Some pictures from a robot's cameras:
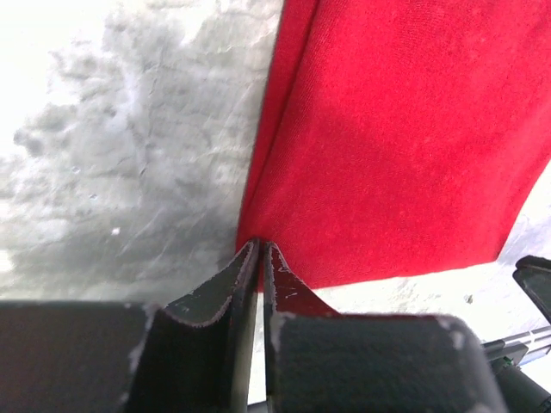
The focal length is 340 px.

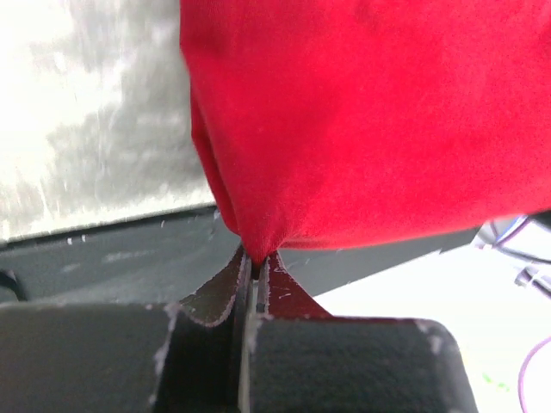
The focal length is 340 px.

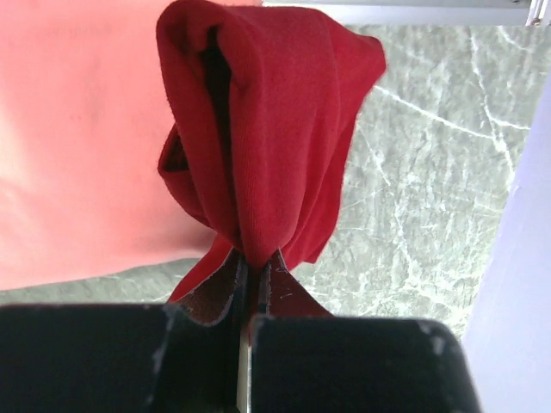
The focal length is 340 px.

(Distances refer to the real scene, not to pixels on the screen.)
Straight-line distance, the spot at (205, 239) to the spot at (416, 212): 0.263 meters.
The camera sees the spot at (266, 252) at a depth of 0.121 meters.
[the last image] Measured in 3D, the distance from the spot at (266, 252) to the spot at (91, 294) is 0.248 meters.
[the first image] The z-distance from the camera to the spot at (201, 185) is 0.130 meters.
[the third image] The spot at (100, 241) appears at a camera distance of 0.253 meters.
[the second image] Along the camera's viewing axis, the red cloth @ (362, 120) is 0.182 meters out.
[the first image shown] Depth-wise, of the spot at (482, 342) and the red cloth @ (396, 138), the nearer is the red cloth @ (396, 138).
